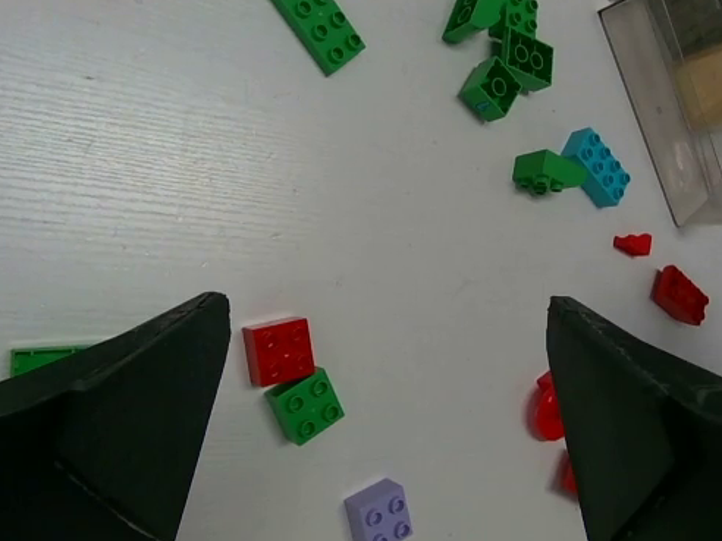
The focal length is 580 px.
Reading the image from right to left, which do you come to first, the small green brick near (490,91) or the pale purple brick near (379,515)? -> the small green brick
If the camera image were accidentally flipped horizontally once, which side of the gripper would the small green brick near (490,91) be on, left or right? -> left
